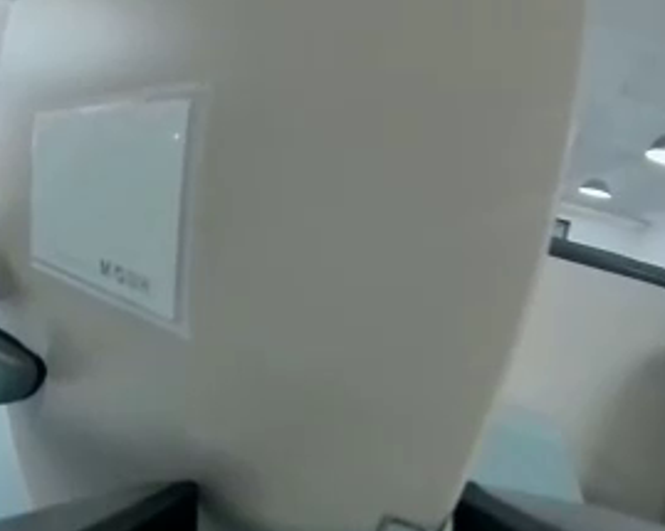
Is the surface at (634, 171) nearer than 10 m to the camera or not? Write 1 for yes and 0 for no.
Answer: 1
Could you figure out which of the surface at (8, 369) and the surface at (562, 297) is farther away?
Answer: The surface at (562, 297)
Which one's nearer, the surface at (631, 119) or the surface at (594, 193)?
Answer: The surface at (631, 119)
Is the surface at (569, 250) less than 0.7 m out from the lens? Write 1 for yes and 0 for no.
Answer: 1
